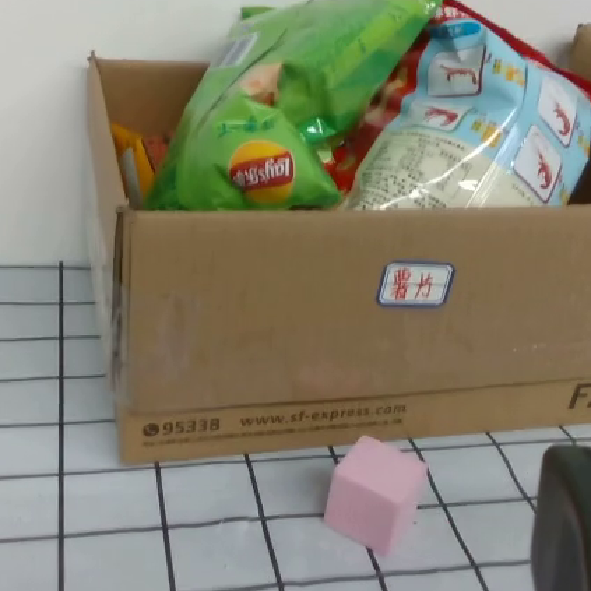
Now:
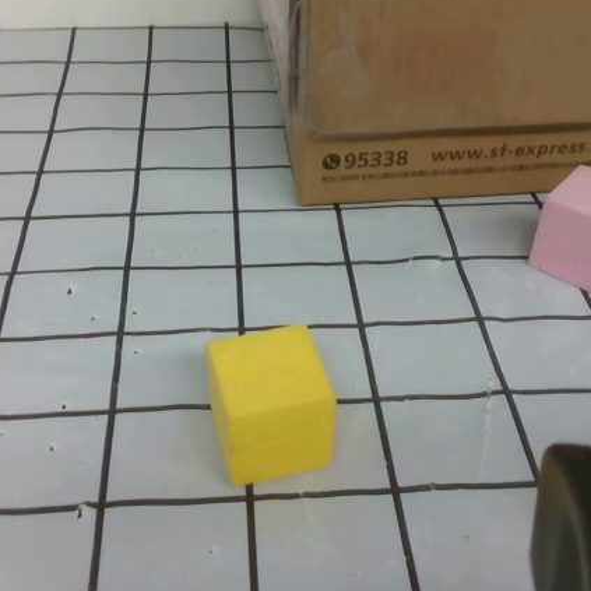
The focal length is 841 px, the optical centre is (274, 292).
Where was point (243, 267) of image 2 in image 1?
[66, 537]
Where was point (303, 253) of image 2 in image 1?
[124, 518]
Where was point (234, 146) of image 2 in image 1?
[62, 398]
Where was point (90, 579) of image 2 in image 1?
out of view
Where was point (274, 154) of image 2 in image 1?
[101, 406]
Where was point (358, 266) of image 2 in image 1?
[174, 530]
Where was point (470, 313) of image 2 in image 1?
[272, 579]
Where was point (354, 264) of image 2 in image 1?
[170, 529]
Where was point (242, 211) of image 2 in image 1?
[67, 474]
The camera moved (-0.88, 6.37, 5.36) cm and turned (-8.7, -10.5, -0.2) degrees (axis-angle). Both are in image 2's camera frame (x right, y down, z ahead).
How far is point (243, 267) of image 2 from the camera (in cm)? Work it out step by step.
Same point in image 1: (66, 537)
Lens distortion: small
Corrected for the turn = (66, 537) rotated by (8.7, 10.5, 0.2) degrees = (228, 398)
Disparity in y = 398 - 267 = 131 px
Pixels from centre = 398 - 292 = 106 px
Depth = (focal length · move down - pixels from centre · move ahead) / disparity = (841 · 6.37 - 106 · 5.36) / 131 = (5357.17 - 568.16) / 131 = 4789.01 / 131 = 36.6 cm
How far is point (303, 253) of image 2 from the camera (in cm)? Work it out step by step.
Same point in image 1: (124, 518)
Lens distortion: small
Corrected for the turn = (124, 518) rotated by (8.7, 10.5, 0.2) degrees = (281, 383)
Disparity in y = 383 - 253 = 130 px
Pixels from centre = 383 - 292 = 91 px
Depth = (focal length · move down - pixels from centre · move ahead) / disparity = (841 · 6.37 - 91 · 5.36) / 130 = (5357.17 - 487.76) / 130 = 4869.41 / 130 = 37.5 cm
